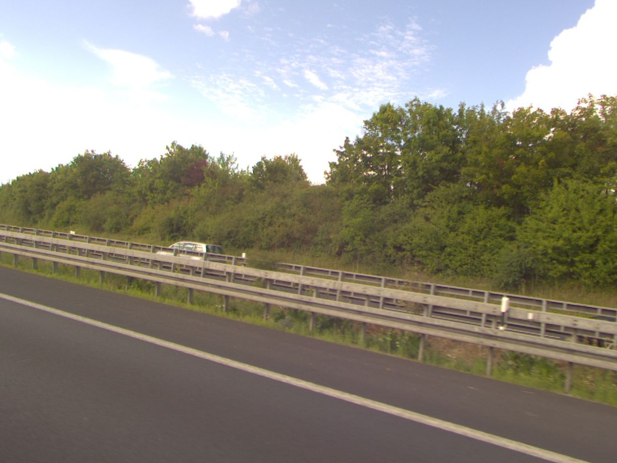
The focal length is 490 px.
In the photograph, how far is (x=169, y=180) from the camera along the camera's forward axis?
57556 millimetres

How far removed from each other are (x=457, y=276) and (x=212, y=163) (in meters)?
33.3

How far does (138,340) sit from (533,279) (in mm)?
26832

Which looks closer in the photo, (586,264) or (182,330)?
(182,330)

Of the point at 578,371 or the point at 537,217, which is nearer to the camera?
the point at 578,371

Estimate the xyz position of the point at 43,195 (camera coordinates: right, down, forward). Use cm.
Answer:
(-4173, -543, 7948)

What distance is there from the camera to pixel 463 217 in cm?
3326

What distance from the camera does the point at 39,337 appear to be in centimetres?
686

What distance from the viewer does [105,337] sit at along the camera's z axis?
731 cm

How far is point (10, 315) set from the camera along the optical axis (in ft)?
27.2

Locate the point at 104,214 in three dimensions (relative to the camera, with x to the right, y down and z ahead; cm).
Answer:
(-2402, -185, 5894)

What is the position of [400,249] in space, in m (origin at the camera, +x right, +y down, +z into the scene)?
(6.62, 1.28, 34.62)

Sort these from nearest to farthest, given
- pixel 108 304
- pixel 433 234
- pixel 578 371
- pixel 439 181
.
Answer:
pixel 578 371 < pixel 108 304 < pixel 433 234 < pixel 439 181

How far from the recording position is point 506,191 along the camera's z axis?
30.4 metres

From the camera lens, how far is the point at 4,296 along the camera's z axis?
10278 mm

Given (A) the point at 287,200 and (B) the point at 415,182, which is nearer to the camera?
(B) the point at 415,182

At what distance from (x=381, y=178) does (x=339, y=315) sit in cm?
3158

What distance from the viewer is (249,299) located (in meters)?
11.6

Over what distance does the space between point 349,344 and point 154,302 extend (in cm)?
544

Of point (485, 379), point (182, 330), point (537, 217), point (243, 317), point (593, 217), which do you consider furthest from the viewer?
point (537, 217)

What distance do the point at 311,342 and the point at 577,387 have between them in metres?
4.72

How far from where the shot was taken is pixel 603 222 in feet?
83.3

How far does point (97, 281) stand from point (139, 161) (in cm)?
5256
